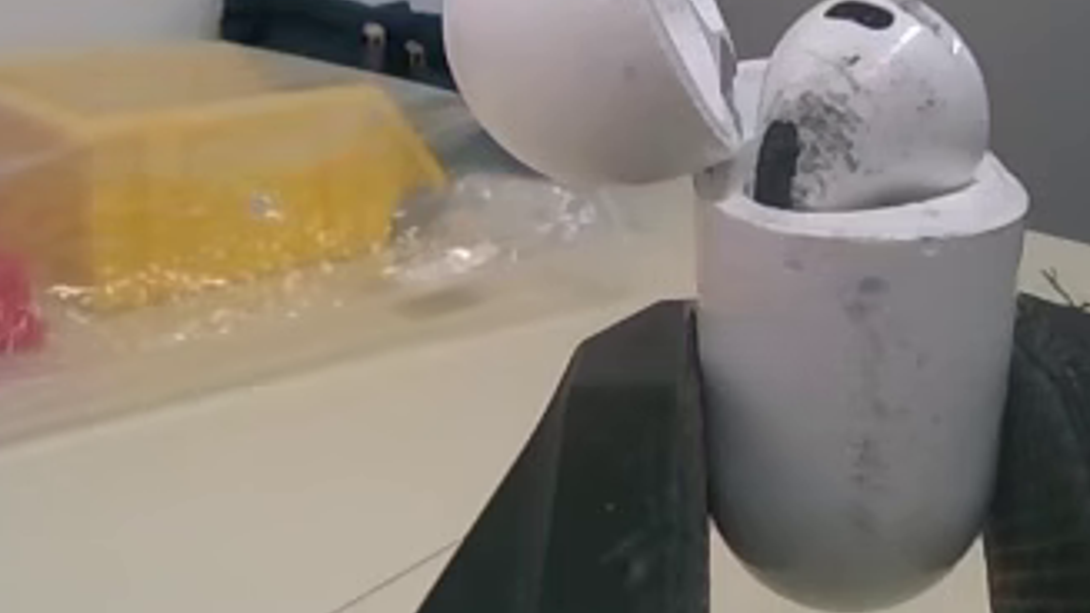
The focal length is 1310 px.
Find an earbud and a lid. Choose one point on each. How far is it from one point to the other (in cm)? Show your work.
Earbud: at (875, 94), depth ≈ 7.8 cm
Lid: at (591, 58), depth ≈ 7.4 cm
Gap across the image ≈ 1.6 cm
Depth gap = 7.8 − 7.4 = 0.4 cm
Total distance = √(gap across the image² + depth gap²) = √(1.6² + 0.4²) = 1.6 cm
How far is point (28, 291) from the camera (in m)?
0.44
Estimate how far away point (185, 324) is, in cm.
45.5
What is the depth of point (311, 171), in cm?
53.6
